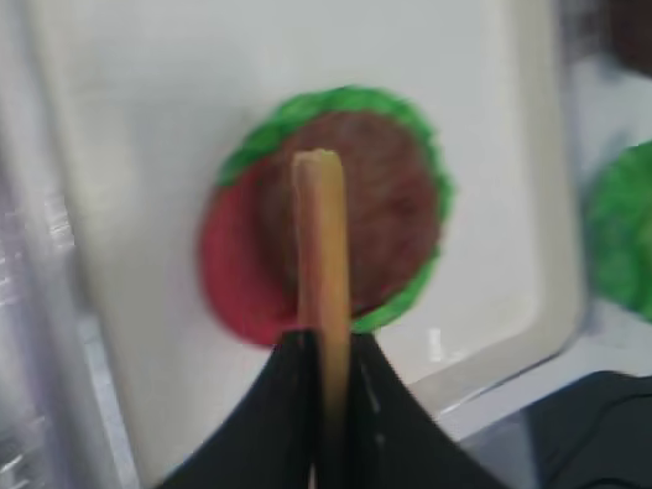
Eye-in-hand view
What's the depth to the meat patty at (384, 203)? The distance between the lens and the meat patty at (384, 203) is 265 mm.
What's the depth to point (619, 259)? The distance between the lens and point (619, 259) is 354 mm.
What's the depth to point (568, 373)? The distance between the lens and point (568, 373) is 367 mm.
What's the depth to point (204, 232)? The distance between the lens and point (204, 232) is 272 mm.
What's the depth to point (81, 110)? The distance between the lens and point (81, 110) is 259 mm.
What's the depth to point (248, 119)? The distance between the lens and point (248, 119) is 285 mm.
